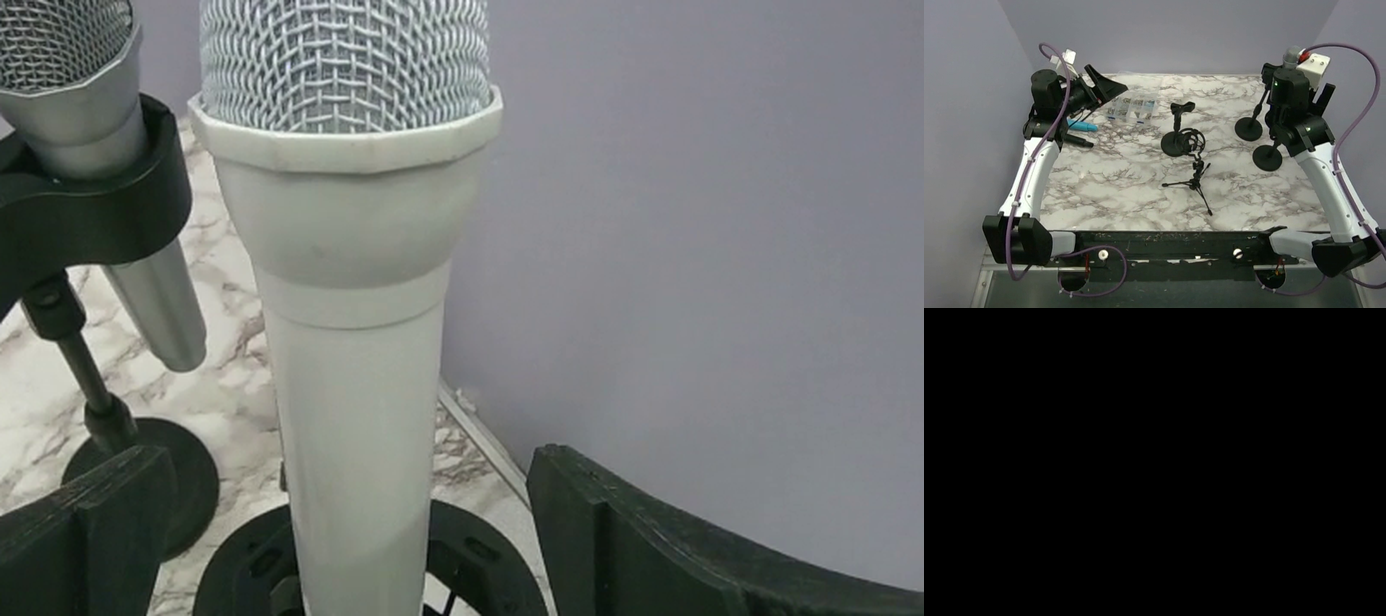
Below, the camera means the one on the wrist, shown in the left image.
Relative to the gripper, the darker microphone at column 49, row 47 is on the left.
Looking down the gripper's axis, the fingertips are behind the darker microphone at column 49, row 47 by 85mm.
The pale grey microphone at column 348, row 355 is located 38mm from the end effector's fingertips.
